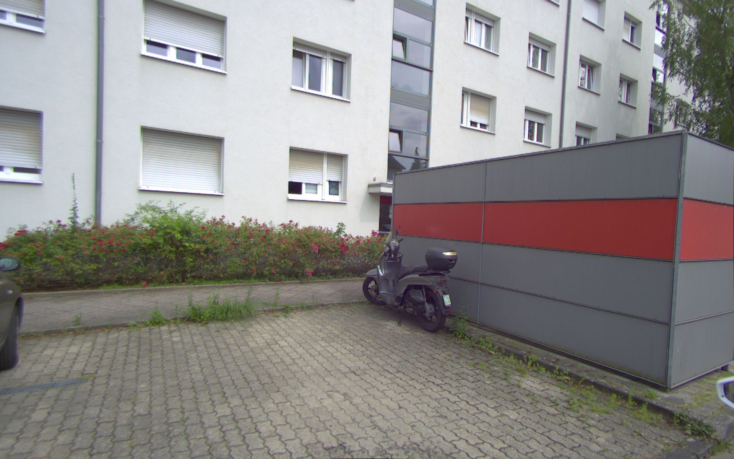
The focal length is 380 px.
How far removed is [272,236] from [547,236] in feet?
19.4

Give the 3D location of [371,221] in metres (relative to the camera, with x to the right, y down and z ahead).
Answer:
(0.04, -0.32, 11.44)

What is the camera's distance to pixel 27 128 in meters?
7.52

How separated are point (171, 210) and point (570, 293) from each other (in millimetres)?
7588

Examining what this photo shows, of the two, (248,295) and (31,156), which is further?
(31,156)

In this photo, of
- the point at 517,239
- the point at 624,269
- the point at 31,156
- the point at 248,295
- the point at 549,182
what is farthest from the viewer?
the point at 31,156

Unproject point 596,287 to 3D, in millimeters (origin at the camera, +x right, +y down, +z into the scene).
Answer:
(2345, 548, 3891)

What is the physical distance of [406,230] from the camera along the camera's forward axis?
22.1 feet

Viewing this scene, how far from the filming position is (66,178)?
7.65 m

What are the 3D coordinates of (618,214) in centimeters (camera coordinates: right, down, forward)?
(247, -17, 374)

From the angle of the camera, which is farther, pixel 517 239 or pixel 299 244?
pixel 299 244

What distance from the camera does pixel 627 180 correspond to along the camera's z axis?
12.1ft

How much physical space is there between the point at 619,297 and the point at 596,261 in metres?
0.39

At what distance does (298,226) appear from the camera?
10195 mm

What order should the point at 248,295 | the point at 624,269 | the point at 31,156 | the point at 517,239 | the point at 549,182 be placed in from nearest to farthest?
the point at 624,269
the point at 549,182
the point at 517,239
the point at 248,295
the point at 31,156

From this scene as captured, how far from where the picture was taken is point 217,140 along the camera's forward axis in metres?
9.32

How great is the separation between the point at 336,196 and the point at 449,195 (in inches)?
227

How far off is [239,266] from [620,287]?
6.62 meters

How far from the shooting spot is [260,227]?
8387 mm

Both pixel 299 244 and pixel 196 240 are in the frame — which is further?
pixel 299 244

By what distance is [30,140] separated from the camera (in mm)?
7536

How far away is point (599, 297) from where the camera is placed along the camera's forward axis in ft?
12.7

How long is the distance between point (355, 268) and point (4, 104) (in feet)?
25.7
